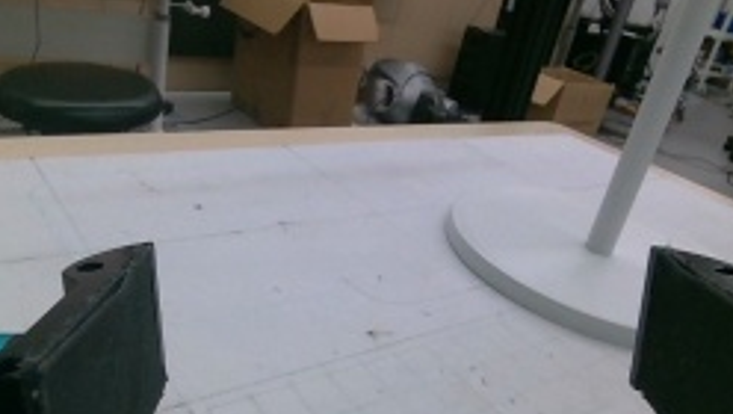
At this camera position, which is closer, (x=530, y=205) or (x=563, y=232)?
(x=563, y=232)

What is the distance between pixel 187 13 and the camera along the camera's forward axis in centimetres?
254.1

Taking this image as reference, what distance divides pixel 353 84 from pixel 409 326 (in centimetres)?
221.2

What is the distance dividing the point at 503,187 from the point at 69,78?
1.028 meters

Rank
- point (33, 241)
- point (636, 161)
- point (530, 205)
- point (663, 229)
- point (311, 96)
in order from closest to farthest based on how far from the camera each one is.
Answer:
point (33, 241)
point (636, 161)
point (530, 205)
point (663, 229)
point (311, 96)

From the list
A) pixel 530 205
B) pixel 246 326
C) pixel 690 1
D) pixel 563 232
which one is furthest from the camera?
pixel 530 205

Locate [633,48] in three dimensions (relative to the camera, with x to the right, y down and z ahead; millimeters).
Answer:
(1491, -879, 3721)

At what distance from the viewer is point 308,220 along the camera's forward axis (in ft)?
1.402

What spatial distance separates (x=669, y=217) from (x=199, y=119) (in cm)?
215.4

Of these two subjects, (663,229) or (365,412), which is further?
(663,229)

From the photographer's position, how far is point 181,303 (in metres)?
0.313

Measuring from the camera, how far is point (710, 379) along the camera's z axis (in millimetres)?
85

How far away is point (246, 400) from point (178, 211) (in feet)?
0.573

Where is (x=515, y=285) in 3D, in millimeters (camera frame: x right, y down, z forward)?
(88, 47, 383)

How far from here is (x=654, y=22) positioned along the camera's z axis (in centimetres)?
369.7

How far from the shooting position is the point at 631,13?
12.215 feet

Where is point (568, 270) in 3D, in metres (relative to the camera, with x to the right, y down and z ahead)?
(0.128, 0.041, 0.412)

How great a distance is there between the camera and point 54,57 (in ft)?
6.036

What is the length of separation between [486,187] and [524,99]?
1.140 meters

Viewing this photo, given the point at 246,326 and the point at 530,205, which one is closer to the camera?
the point at 246,326

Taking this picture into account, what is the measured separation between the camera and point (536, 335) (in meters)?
0.354

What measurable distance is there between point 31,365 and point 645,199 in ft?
2.059

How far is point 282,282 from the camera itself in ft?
1.153
